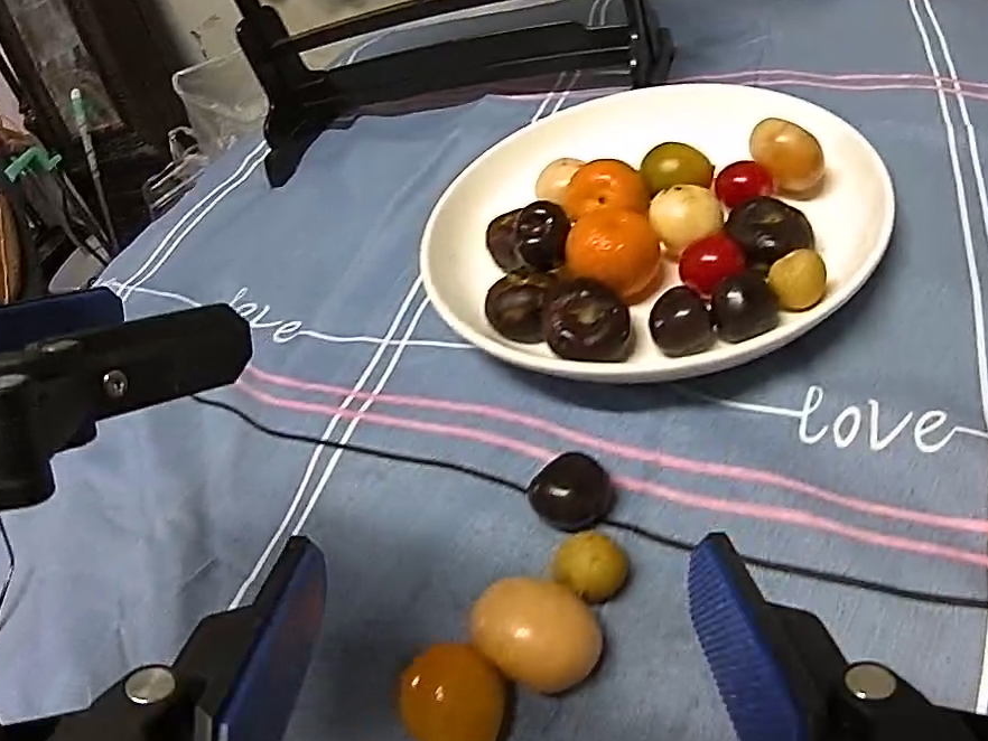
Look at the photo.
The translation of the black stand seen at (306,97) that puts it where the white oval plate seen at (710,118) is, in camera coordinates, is 32.7 cm right, 10.2 cm down and 20.0 cm back.
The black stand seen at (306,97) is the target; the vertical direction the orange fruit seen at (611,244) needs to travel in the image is up.
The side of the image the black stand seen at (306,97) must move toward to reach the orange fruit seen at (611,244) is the right.
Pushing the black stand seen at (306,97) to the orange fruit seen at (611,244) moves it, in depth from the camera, closer
